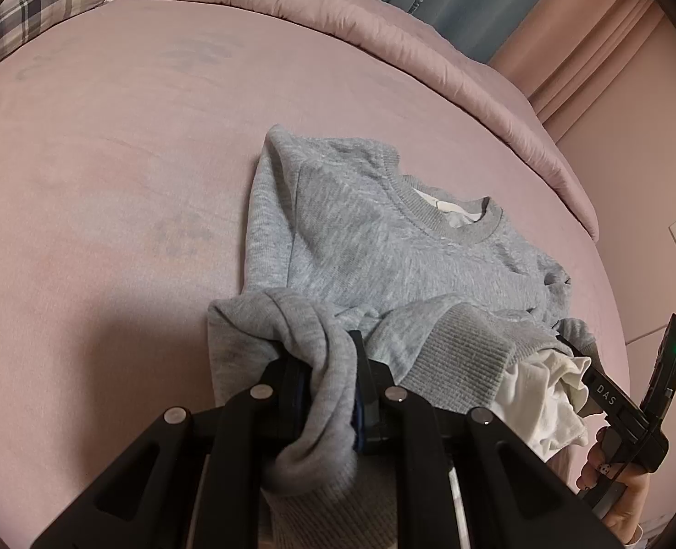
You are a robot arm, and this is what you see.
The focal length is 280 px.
How far is the pink bed sheet at (121, 198) from me, looking through this camera in inches?
The camera is 4.5 in from the pink bed sheet at (121, 198).
Find the distance between the spot at pixel (469, 120) and the camera. Use inches.
The camera is 18.6 in from the spot at pixel (469, 120).
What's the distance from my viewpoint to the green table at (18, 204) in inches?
I can't spot any green table.
Where in the image do you see the small grey sweatshirt, and how far from the camera (in inches)?
(372, 249), 6.3 in
